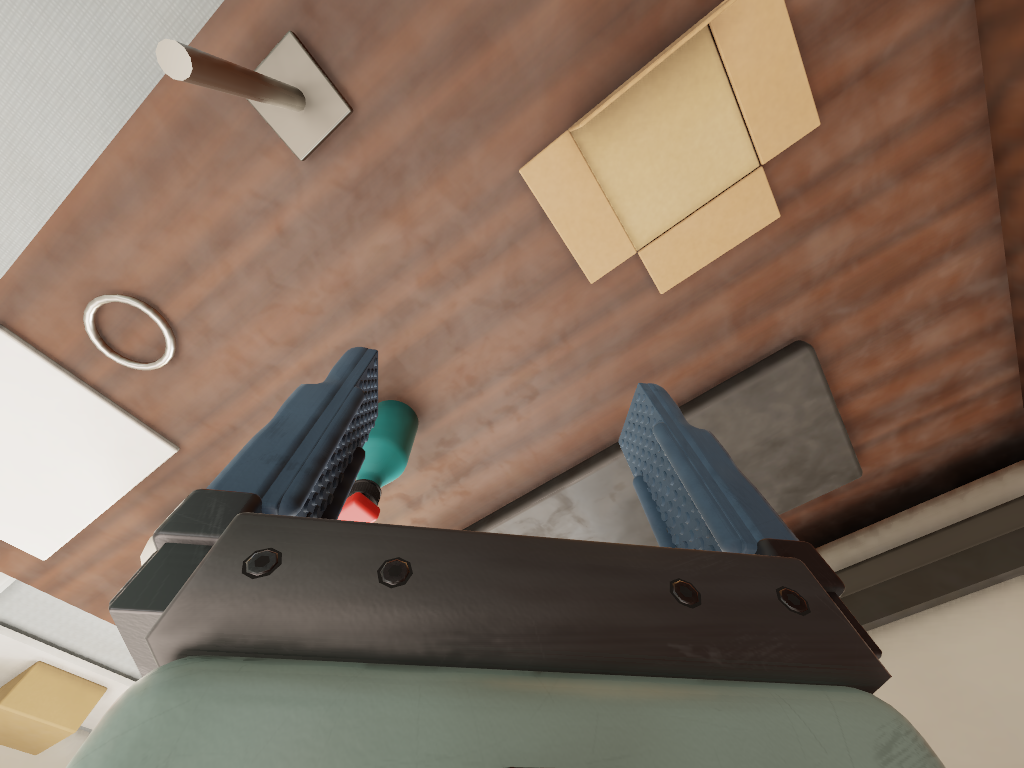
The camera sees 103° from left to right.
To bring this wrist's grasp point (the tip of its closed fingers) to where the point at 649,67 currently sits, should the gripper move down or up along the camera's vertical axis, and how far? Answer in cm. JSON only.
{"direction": "up", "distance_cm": 21.8}

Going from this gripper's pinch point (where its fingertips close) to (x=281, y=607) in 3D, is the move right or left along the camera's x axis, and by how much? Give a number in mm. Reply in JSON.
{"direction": "left", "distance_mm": 27}

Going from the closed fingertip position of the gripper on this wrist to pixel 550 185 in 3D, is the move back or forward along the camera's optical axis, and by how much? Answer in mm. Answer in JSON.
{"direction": "forward", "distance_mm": 192}

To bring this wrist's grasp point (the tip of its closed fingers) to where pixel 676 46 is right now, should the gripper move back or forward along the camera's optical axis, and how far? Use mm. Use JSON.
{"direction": "forward", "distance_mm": 113}

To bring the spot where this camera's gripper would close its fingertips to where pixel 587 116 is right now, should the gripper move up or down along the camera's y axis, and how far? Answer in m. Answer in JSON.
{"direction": "up", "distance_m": 0.194}

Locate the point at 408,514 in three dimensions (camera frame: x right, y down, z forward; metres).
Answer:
(-0.136, 0.171, 0.530)

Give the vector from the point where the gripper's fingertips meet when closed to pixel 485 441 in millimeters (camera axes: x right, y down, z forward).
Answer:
(-29, 63, 325)

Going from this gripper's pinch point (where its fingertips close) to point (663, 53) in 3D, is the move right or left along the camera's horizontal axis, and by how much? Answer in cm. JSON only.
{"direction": "right", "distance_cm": 10.5}

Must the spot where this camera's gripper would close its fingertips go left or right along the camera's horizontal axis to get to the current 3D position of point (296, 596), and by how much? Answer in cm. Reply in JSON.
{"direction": "left", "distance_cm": 2.6}

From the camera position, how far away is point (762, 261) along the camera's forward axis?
0.388m

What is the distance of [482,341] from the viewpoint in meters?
0.418

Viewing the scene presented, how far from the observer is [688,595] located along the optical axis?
0.061 m

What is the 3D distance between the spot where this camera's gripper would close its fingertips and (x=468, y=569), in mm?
97

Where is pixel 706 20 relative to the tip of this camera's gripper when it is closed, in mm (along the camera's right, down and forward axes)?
(127, -240, 107)

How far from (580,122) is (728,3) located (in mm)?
110

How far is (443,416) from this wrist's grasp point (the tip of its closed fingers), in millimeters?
317

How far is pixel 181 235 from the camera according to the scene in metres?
0.360

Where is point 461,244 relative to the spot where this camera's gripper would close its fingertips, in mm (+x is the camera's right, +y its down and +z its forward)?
(-44, -134, 218)
